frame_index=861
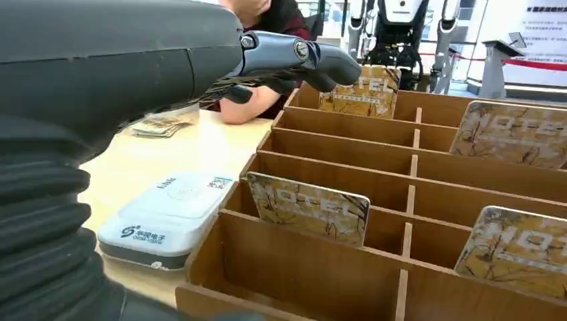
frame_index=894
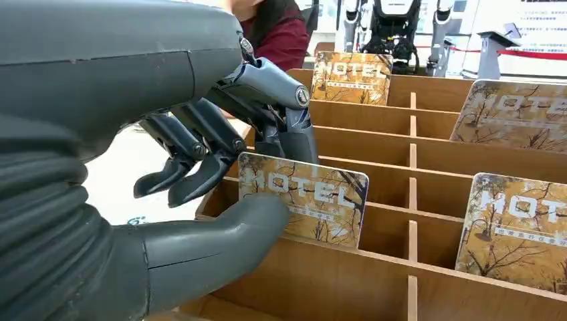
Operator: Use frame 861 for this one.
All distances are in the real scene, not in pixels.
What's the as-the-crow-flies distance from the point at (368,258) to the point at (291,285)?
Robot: 0.053 m
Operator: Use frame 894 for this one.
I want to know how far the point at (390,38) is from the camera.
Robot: 2.285 m
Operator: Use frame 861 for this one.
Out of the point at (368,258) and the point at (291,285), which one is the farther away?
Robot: the point at (291,285)
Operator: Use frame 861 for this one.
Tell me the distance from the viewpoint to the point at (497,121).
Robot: 0.163 m
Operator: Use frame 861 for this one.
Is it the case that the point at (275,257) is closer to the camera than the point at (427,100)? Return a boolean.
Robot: true
